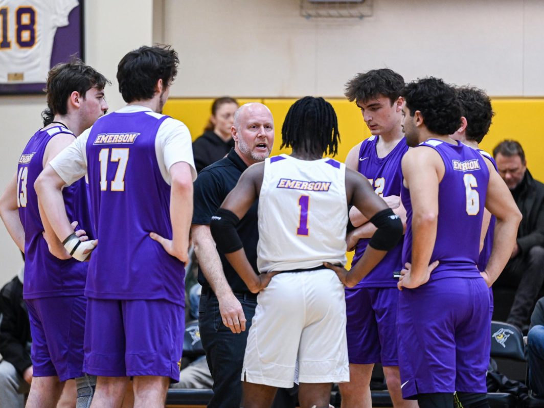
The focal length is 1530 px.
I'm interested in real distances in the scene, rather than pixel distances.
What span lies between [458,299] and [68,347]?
2.04 metres

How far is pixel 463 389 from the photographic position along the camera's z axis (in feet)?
24.1

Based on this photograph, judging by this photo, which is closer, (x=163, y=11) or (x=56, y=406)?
(x=56, y=406)

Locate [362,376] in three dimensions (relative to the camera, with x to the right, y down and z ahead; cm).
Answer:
(50, 95, 848)

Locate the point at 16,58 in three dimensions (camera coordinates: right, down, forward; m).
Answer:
(-2.52, -1.44, 15.12)

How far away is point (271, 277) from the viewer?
690 centimetres

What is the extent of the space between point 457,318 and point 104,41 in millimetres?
8223

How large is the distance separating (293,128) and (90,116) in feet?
5.79

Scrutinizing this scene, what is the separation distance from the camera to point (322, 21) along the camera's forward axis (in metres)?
16.7

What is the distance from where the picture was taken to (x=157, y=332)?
6.78 metres

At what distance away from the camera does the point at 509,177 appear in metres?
14.3

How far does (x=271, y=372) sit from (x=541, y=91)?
10.1 metres

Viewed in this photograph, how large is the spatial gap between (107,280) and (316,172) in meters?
1.05

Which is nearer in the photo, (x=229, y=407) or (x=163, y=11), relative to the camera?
(x=229, y=407)

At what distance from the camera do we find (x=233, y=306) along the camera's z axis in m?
7.24

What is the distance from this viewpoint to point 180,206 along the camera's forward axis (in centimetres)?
669

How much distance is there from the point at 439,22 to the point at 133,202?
10.2m

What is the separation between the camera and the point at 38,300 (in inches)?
312

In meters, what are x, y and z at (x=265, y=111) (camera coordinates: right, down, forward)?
(-0.04, -0.52, 8.70)

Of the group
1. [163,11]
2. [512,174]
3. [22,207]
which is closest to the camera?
[22,207]

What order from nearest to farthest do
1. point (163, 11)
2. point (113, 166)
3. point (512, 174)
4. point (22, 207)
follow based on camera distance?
point (113, 166) → point (22, 207) → point (512, 174) → point (163, 11)

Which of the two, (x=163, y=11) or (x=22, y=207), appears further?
(x=163, y=11)

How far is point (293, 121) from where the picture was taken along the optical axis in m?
7.15
